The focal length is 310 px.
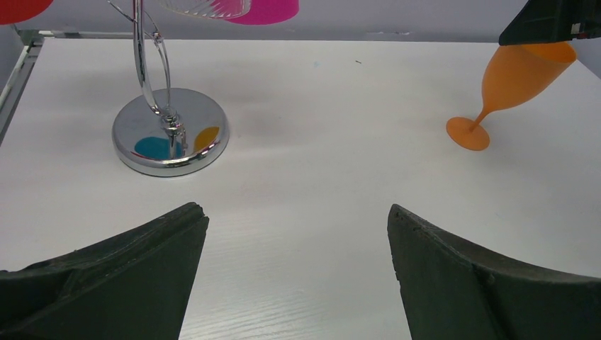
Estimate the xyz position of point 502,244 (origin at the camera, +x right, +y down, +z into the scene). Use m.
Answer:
(0.258, 0.092, 0.398)

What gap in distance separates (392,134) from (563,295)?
458 mm

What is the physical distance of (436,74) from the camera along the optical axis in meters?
0.60

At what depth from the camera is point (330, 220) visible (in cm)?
38.2

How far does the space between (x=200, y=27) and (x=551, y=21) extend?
0.53 meters

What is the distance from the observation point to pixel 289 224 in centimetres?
37.0

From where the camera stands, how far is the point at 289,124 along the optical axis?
466 mm

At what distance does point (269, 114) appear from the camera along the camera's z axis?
1.549 feet

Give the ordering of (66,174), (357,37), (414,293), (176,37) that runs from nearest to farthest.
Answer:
(414,293)
(66,174)
(176,37)
(357,37)

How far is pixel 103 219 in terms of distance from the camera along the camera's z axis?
341 mm

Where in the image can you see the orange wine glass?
(520, 74)

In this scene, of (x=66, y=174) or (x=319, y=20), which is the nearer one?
(x=66, y=174)

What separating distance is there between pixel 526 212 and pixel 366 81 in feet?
1.06

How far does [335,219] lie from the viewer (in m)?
0.38

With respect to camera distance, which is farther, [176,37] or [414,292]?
[176,37]

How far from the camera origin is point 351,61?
1.924ft

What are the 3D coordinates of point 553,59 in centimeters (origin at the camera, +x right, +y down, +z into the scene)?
(31.3, -14.3, 38.2)

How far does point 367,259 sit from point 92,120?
40.8cm

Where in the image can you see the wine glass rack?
(170, 135)
